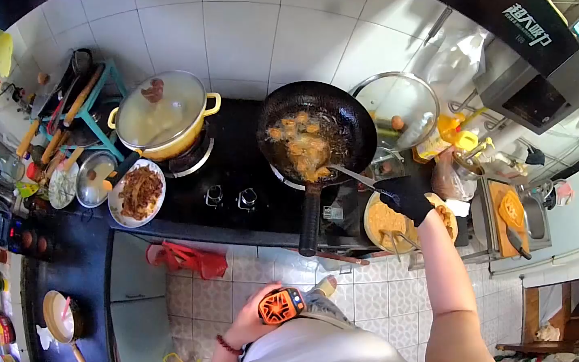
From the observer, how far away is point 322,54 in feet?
2.370

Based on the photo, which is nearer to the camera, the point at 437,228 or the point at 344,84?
the point at 437,228

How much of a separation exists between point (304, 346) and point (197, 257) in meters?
0.822

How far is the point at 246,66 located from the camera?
79.4 cm

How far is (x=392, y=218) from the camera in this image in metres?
0.794

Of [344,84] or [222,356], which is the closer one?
[222,356]

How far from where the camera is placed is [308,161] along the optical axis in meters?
0.629

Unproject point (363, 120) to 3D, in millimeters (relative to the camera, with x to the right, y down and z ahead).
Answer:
(202, -170, 657)

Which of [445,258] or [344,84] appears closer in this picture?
[445,258]

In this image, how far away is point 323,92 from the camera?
2.328ft

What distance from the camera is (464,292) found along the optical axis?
1.088 feet

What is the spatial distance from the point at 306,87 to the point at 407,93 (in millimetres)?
367

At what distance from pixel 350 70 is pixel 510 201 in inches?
39.82

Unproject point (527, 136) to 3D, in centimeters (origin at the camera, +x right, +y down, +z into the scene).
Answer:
(111.7, -24.3, 77.0)

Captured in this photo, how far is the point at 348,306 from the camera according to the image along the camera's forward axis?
1367mm

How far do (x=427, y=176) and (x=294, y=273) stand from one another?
3.164ft

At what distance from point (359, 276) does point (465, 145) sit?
1028 mm

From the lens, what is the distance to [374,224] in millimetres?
771

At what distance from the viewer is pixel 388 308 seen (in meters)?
1.371

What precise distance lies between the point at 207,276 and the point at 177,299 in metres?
0.465

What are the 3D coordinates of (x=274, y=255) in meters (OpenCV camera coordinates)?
(-0.095, 0.429, 1.411)
